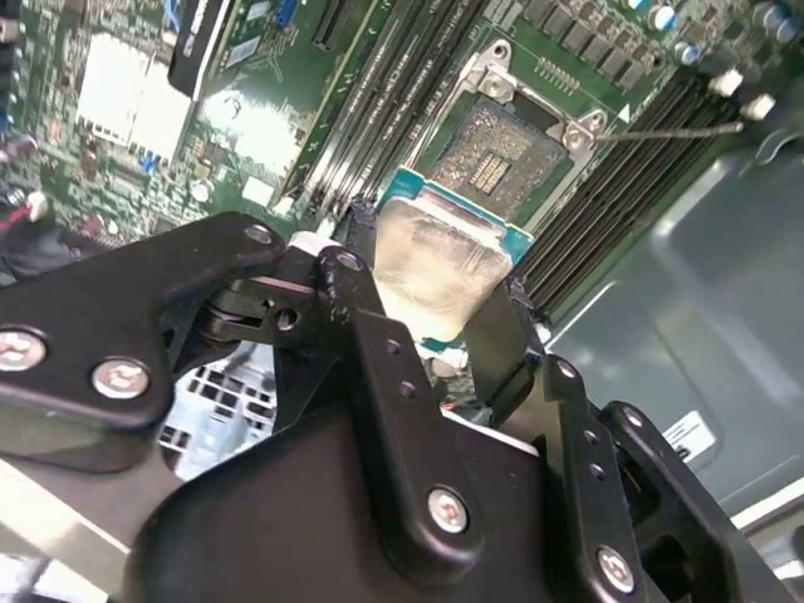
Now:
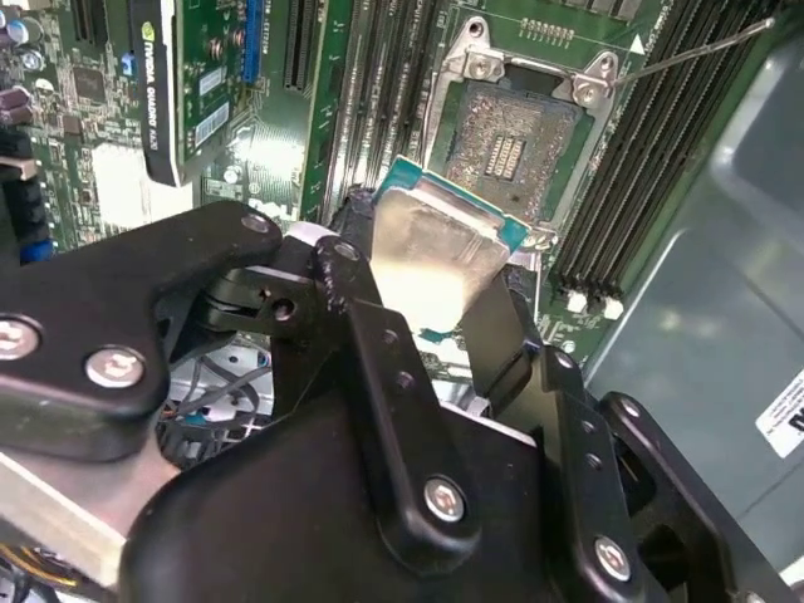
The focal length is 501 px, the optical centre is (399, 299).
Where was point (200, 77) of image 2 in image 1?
[253, 2]
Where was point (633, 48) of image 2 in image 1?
[621, 114]
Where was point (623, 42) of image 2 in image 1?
[615, 106]
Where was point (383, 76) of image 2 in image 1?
[406, 64]
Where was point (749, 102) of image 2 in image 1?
[693, 191]
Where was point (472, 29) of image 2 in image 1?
[497, 51]
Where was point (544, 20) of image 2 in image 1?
[558, 65]
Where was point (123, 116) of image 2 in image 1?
[136, 13]
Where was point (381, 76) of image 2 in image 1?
[404, 63]
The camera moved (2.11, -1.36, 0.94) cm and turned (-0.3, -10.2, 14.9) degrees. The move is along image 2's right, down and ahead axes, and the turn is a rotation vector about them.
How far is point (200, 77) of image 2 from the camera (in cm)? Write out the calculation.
Match in image 1: (253, 2)
Lens distortion: small
Corrected for the turn = (253, 2) rotated by (0.3, 10.2, -14.9) degrees = (277, 47)
Parallax in x = 277 - 200 = 77 px
Pixels from centre = 277 - 399 = -122 px
Depth = (focal length * move right - pixels from centre * move ahead) / parallax = (501 * 2.11 - (-122) * 0.94) / 77 = (1057.11 - (-114.68)) / 77 = 1171.79 / 77 = 15.2 cm
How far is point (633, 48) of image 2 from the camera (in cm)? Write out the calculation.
Match in image 1: (621, 114)
Lens distortion: small
Corrected for the turn = (621, 114) rotated by (0.3, 10.2, -14.9) degrees = (674, 26)
Parallax in x = 674 - 633 = 41 px
Pixels from centre = 674 - 399 = 275 px
Depth = (focal length * move right - pixels from centre * move ahead) / parallax = (501 * 2.11 - 275 * 0.94) / 41 = (1057.11 - 258.5) / 41 = 798.61 / 41 = 19.5 cm
